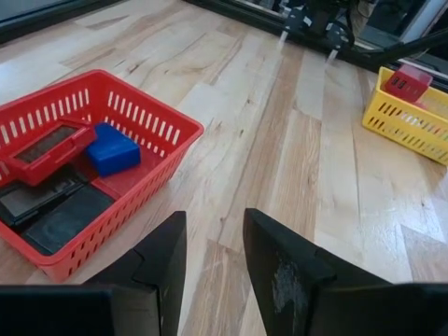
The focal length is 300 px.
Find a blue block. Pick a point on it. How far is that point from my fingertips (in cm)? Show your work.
Where the fingertips would meet: pixel (218, 223), depth: about 11.0 cm
Blue block: pixel (112, 152), depth: about 22.8 cm
Ahead = object depth - fingertip depth = 22.8 - 11.0 = 11.8 cm
Right of the fingertips: about -6.9 cm
Down from the fingertips: about -3.3 cm
Straight-line distance = sqrt(ahead^2 + right^2 + down^2) = sqrt(11.8^2 + (-6.9)^2 + (-3.3)^2) = 14.1 cm
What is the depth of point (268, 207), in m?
0.28
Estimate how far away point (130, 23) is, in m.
0.51
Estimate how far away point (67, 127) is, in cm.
23.4
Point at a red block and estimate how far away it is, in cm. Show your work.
Pixel: (409, 82)
Edge pixels: (392, 74), (424, 91)
Span in pixels = sqrt((424 - 392)^2 + (91 - 74)^2) = 36 px
Actual span: about 4.6 cm
Distance from the camera = focal length * actual span / span in pixels = 300 * 4.6 / 36 = 38.3 cm
